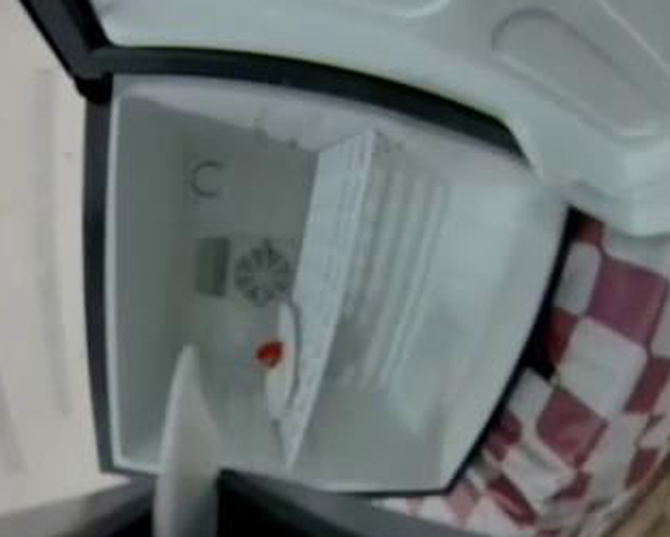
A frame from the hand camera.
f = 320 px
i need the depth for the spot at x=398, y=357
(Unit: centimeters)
Approximately 53.2 cm
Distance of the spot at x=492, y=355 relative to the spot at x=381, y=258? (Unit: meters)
Approximately 0.198 m
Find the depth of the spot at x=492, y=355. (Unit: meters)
Approximately 0.369 m
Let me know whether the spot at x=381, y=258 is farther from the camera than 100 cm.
Nope
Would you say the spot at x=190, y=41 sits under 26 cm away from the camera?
Yep
